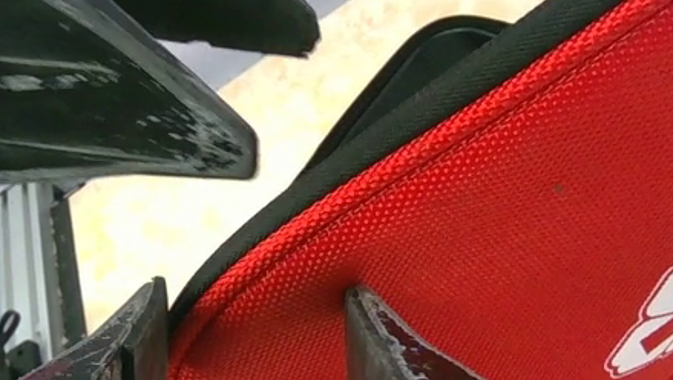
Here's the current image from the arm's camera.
Of the point at (492, 308) and the point at (371, 98), the one farther from the camera is the point at (371, 98).
The camera is separated from the point at (563, 72) by 119 mm.
Relative to the point at (433, 363), the point at (384, 316) is further back by 22 mm.
Seen from the camera, the point at (367, 340) lies at a depth of 109 mm.
